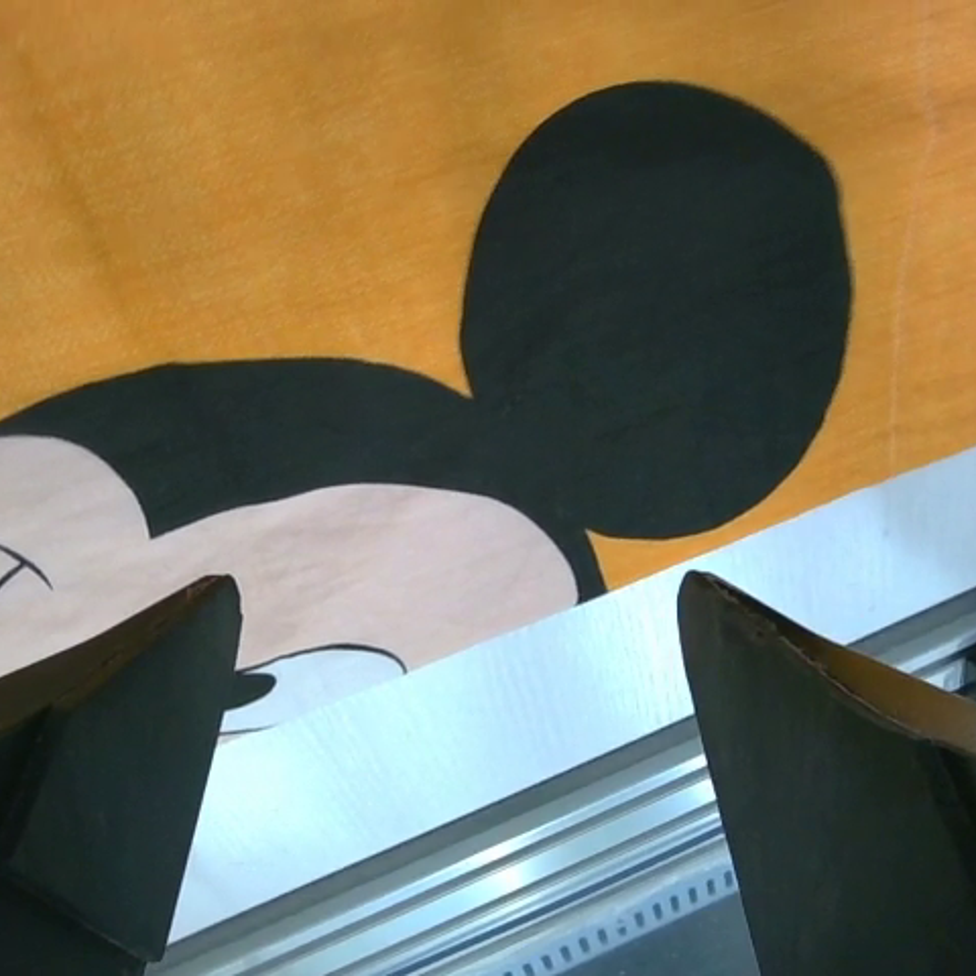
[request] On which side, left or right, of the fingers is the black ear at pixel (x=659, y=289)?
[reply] Pretty sure it's right.
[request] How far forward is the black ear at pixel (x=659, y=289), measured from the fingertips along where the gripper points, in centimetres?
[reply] I'd say 12.7 cm.
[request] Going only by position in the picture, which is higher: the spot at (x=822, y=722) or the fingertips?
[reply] In the picture, the fingertips appear higher than the spot at (x=822, y=722).
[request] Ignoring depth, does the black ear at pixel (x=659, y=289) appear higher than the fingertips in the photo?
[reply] Yes.
